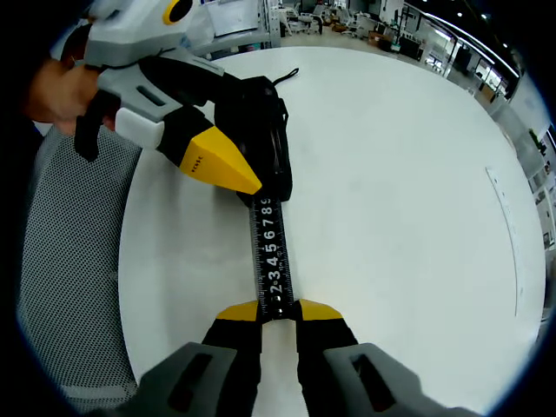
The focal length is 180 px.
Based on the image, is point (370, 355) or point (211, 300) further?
point (211, 300)

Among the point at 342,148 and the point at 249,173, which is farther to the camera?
the point at 342,148

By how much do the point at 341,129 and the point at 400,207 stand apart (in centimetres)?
10.9

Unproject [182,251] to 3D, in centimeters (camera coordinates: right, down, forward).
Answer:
(-8.7, 3.3, 14.3)

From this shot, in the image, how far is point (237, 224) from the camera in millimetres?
150

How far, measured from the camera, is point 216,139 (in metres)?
0.088

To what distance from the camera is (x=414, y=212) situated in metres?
0.144

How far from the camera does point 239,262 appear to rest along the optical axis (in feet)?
0.452

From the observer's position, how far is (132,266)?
139 millimetres

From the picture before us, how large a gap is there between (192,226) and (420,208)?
0.219m

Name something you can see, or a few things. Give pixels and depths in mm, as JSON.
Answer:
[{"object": "blade", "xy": [270, 251], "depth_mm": 124}]

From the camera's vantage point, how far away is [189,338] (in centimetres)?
11.4

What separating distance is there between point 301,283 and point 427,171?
0.629 ft

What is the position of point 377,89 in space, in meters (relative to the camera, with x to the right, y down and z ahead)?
(0.165, -0.214, 0.228)

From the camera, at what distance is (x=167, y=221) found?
0.155m

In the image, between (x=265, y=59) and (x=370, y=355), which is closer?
(x=370, y=355)

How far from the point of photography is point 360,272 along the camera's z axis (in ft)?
0.422

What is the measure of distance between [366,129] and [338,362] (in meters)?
0.223
